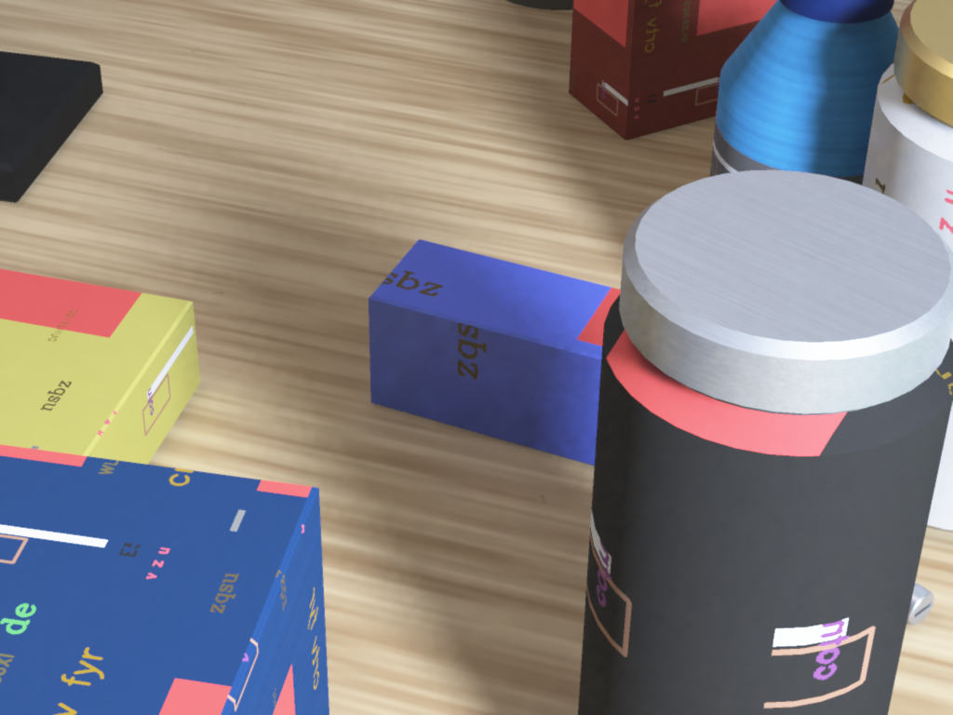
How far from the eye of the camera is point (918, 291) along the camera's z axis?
1.042 ft

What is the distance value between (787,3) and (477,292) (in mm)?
111

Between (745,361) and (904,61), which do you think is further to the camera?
(904,61)

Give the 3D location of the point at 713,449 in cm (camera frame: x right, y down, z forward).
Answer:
(4.0, 1.5, 31.7)

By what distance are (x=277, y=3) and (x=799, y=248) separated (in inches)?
17.43

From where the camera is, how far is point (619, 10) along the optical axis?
629mm

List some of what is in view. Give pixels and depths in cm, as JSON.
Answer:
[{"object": "box", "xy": [490, 348], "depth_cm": 50.1}]

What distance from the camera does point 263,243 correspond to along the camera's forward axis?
1.956 feet

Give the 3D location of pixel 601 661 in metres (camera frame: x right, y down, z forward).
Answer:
(0.024, 0.059, 0.369)

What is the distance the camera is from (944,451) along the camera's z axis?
469mm

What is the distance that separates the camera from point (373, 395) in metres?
0.528

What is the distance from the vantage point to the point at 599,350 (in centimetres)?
49.0

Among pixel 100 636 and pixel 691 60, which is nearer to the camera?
pixel 100 636

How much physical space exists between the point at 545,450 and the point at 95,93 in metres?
0.243

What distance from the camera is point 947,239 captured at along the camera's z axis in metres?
0.437

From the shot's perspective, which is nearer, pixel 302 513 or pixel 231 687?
pixel 231 687

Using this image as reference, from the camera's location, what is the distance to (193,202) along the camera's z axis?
24.22 inches

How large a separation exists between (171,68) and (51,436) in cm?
25.1
